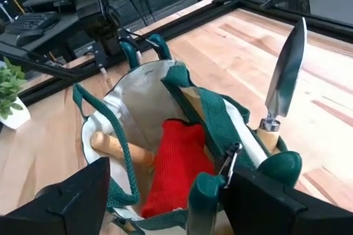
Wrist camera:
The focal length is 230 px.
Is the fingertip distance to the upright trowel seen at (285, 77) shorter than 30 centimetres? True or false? true
